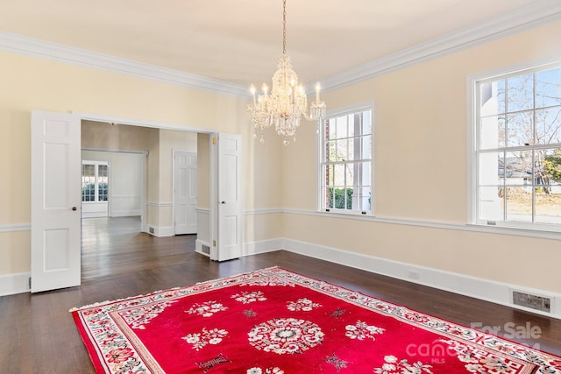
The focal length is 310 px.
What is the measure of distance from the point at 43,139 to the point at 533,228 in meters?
5.77

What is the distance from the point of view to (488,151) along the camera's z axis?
3.64 m

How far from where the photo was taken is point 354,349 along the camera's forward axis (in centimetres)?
248

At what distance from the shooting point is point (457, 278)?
3.80 meters

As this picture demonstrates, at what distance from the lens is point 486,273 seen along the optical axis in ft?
11.7

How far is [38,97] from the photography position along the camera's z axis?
4035mm

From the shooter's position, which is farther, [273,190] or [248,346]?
[273,190]

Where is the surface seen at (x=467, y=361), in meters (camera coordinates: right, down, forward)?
(1.38, 1.29, 2.31)

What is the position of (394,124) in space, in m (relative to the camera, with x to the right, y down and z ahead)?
(1.66, -0.90, 4.52)

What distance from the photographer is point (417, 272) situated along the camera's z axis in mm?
4191

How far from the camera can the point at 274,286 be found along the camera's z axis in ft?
13.2

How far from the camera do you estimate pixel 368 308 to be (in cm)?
330

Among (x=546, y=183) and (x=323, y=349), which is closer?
(x=323, y=349)

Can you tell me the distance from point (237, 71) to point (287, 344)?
4.06 metres

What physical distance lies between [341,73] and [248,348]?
169 inches

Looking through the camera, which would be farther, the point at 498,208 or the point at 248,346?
the point at 498,208

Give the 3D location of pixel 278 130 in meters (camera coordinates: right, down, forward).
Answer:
(-0.02, -0.61, 3.39)

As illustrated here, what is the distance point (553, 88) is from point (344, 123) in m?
2.75

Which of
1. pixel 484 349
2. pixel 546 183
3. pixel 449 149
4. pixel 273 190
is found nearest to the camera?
pixel 484 349

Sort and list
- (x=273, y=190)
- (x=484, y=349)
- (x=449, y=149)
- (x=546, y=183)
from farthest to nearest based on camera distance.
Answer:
(x=273, y=190), (x=449, y=149), (x=546, y=183), (x=484, y=349)

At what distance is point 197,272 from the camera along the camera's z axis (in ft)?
15.6

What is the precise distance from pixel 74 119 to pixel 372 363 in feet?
14.7

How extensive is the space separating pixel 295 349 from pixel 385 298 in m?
1.59
